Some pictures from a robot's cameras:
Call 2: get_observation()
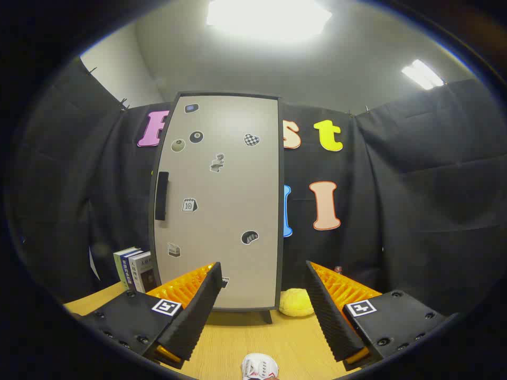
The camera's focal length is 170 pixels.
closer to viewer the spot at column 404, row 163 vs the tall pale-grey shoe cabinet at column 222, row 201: the tall pale-grey shoe cabinet at column 222, row 201
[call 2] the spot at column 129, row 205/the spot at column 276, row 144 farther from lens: the spot at column 129, row 205
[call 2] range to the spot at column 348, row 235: 32.4 in
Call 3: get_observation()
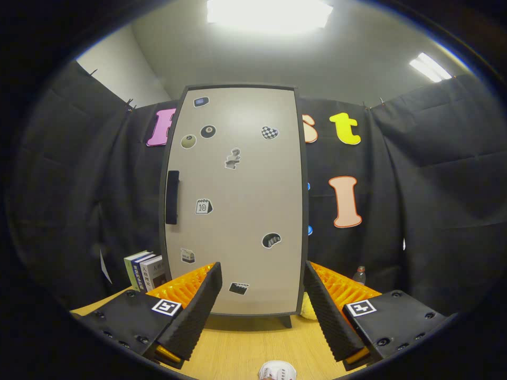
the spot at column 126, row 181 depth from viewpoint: 34.5 in
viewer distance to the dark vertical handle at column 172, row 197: 15.9 in
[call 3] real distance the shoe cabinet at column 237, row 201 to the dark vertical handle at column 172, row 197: 6.6 in
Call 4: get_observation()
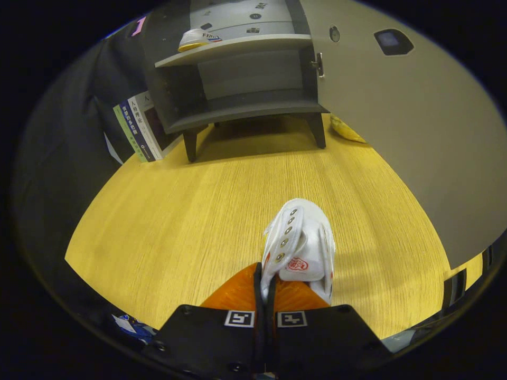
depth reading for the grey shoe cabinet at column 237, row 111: 12.5 in
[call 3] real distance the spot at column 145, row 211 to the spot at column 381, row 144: 56.5 in
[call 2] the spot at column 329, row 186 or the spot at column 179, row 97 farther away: the spot at column 329, row 186
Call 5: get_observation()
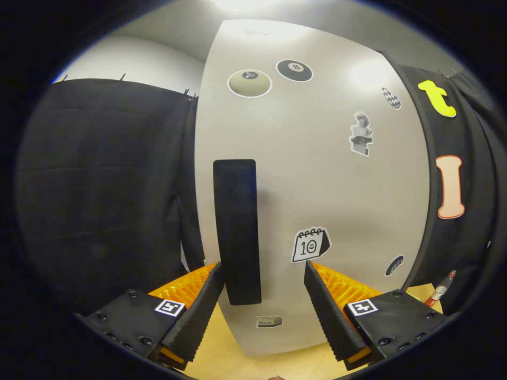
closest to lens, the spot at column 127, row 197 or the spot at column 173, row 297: the spot at column 173, row 297
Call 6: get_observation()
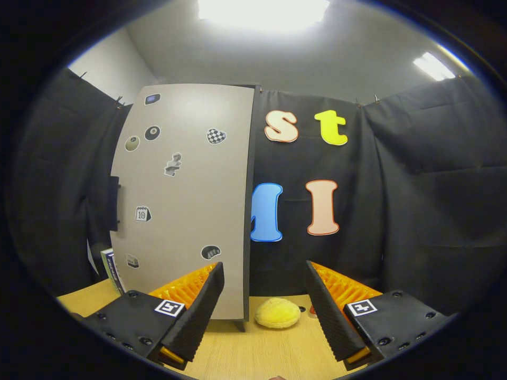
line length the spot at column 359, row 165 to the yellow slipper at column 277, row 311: 31.9 in
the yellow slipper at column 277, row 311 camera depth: 16.6 in
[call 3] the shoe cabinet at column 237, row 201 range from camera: 16.5 in
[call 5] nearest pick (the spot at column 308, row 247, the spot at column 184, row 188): the spot at column 308, row 247
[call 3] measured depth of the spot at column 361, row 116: 34.8 in
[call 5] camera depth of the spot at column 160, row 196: 30.1 in
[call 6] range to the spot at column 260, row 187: 30.8 in
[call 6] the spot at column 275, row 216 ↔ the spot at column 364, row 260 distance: 19.6 in
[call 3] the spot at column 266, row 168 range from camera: 17.1 in
